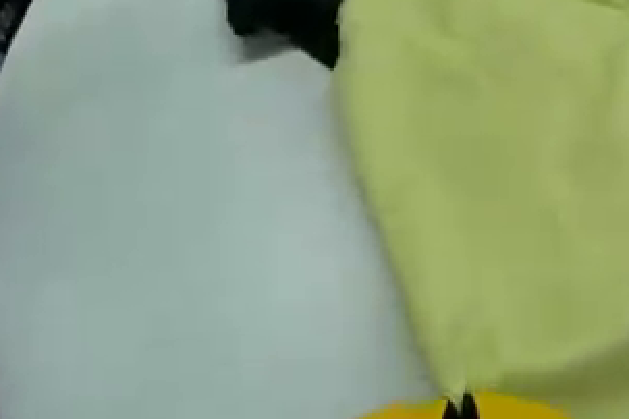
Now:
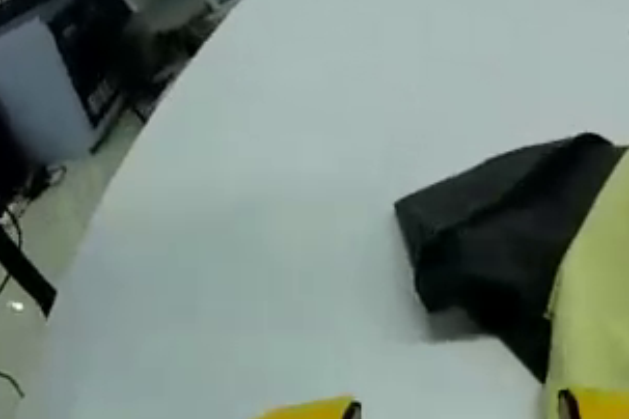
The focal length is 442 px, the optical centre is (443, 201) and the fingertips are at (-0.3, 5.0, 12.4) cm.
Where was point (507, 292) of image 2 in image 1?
[304, 4]
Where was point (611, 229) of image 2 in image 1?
out of view
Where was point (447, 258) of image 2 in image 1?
out of view
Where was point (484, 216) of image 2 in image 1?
out of view
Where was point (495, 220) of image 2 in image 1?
out of view
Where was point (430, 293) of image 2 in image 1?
[240, 22]
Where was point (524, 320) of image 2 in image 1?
[319, 28]
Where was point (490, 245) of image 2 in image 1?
out of view
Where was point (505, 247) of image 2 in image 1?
out of view
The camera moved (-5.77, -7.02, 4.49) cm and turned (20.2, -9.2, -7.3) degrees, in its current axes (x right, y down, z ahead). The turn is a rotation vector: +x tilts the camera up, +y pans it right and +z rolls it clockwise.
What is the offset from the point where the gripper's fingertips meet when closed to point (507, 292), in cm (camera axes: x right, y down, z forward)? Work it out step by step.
Match in image 1: (304, 4)
Lens distortion: too large to triangulate
Depth ≈ 18.7 cm
Right of the camera = (x − centre x) × depth / focal length = (507 − 443) × 18.7 / 442 = 2.7 cm
Down from the camera = (y − centre y) × depth / focal length = (292 − 201) × 18.7 / 442 = 3.9 cm
From the fingertips = (right, down, depth) − fingertips = (2.7, 3.9, 18.7) − (-0.3, 5.0, 12.4) = (3.0, -1.1, 6.3) cm
If I closed now, would that point be between the fingertips? no
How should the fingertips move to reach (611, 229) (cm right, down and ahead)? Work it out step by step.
Match in image 1: out of view, so can't triangulate
Depth ≈ 21.6 cm
Right of the camera ≈ 8.6 cm
Down from the camera ≈ 1.4 cm
From the fingertips = (right, down, depth) − fingertips = (8.6, 1.4, 21.6) − (-0.3, 5.0, 12.4) = (8.9, -3.6, 9.2) cm
If I closed now, would that point be between the fingertips? no
